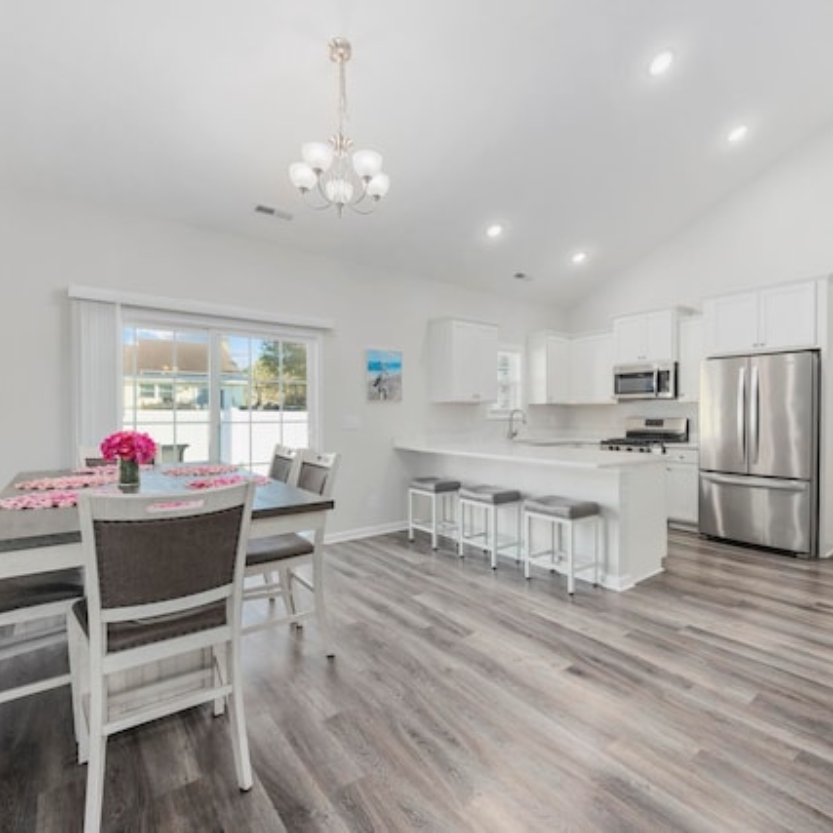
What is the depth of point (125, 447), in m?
2.391
